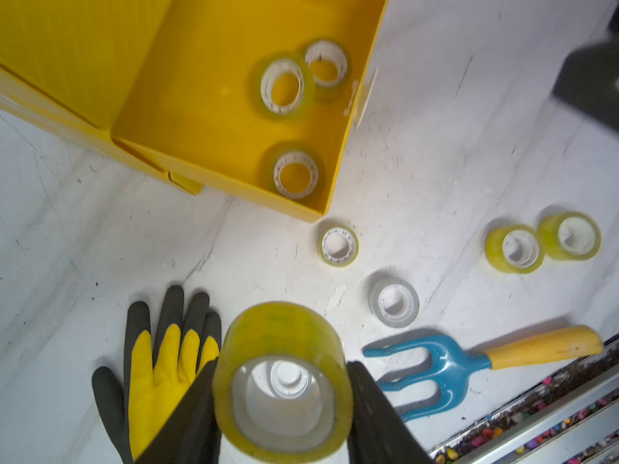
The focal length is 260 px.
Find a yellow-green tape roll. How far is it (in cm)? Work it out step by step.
Position in the image: (276, 347)
Edge pixels: (212, 390), (347, 375)
Size in pixels = √((347 − 212)² + (390 − 375)²) = 136 px
Physical size ≈ 3.7 cm
Depth = focal length × physical size / size in pixels = 260 × 3.7 / 136 = 7.1 cm
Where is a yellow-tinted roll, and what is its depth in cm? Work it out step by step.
Position in the image: (514, 250)
Edge pixels: (514, 225), (514, 272)
Size in pixels = 272 − 225 = 47 px
Physical size ≈ 4.6 cm
Depth = focal length × physical size / size in pixels = 260 × 4.6 / 47 = 25.4 cm
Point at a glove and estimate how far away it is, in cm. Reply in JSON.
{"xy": [160, 371], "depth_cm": 25.8}
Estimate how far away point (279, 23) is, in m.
0.235
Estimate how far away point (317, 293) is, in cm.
28.6
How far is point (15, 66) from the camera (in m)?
0.100
